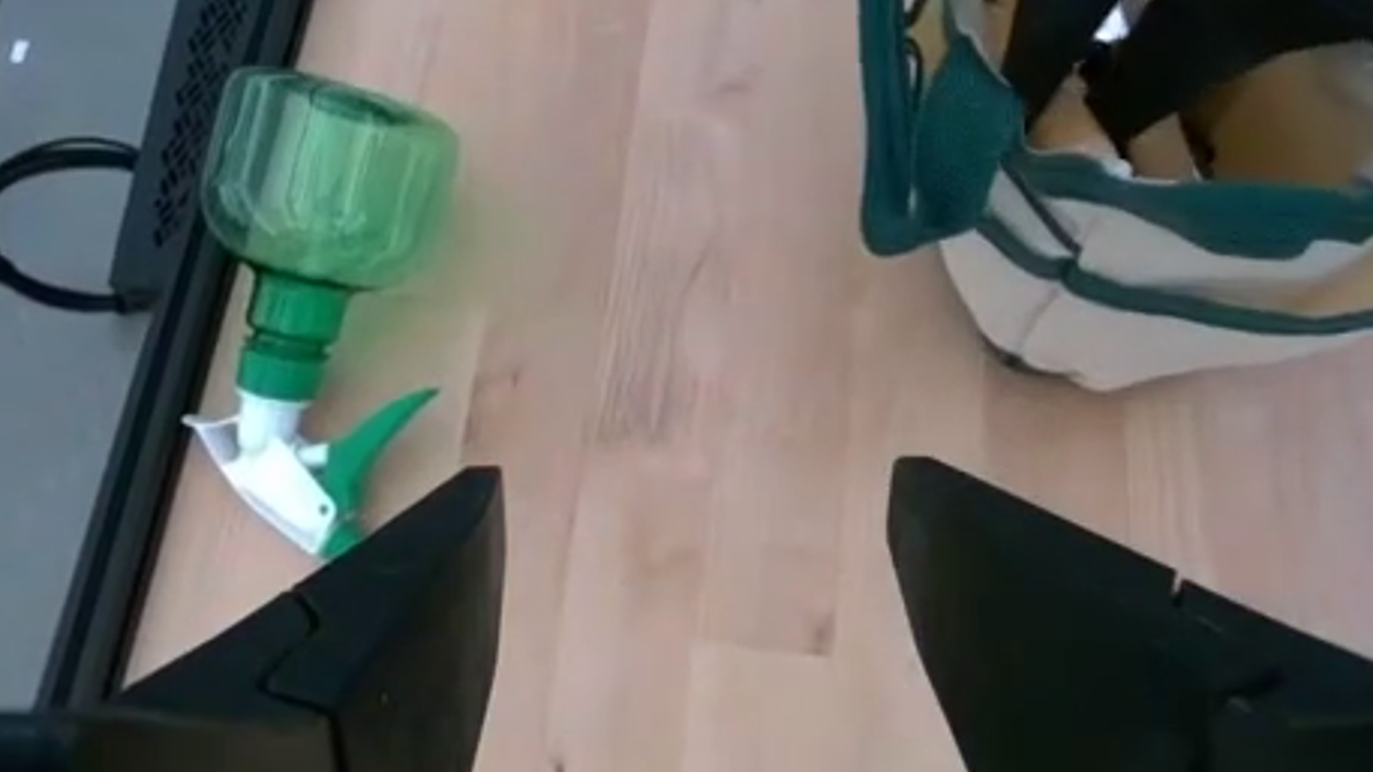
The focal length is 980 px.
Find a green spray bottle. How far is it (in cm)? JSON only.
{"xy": [334, 160], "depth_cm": 33.8}
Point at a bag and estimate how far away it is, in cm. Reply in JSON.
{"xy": [1143, 271], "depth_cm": 22.8}
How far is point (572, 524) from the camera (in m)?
0.351
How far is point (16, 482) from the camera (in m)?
1.321
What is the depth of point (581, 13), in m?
0.425
